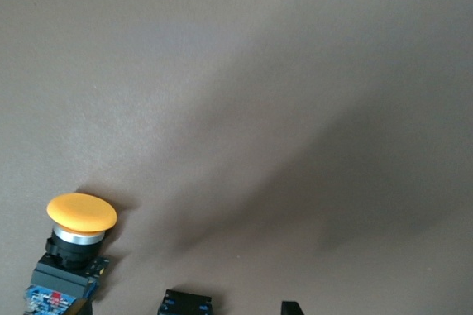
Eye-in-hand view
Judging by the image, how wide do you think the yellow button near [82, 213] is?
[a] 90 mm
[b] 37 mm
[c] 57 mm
b
